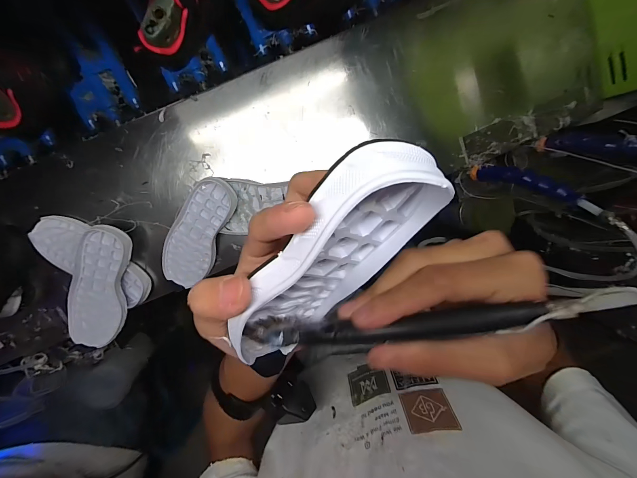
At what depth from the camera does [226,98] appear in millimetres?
403

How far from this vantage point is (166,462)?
2.692 feet

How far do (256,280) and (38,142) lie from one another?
0.513 metres

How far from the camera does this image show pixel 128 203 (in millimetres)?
422

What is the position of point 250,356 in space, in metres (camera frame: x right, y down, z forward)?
(-0.043, 0.075, 0.183)

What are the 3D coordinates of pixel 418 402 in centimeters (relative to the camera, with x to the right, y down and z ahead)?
(9.7, 16.0, 28.0)

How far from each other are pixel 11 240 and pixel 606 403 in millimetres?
687

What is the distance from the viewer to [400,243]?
0.146 m

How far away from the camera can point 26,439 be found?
57.9 cm

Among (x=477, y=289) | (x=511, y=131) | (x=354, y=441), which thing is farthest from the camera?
(x=511, y=131)

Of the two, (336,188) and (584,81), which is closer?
(336,188)

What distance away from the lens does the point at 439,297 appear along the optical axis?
0.135 m

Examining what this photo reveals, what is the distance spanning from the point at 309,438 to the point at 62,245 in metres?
0.433

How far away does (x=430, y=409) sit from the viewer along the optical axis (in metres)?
0.269

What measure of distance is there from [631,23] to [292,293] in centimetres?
58.5

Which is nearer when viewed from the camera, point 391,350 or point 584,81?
point 391,350

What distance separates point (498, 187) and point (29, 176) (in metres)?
0.728

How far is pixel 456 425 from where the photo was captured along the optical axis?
25.2cm

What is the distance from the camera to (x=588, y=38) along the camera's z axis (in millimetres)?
440

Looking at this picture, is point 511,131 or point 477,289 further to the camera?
point 511,131

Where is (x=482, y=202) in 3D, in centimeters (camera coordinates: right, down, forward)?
(30.4, -6.7, 53.2)

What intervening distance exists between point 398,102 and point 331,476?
455mm

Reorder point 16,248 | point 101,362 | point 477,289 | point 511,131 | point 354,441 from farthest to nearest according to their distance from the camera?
point 101,362 > point 511,131 > point 16,248 > point 354,441 > point 477,289
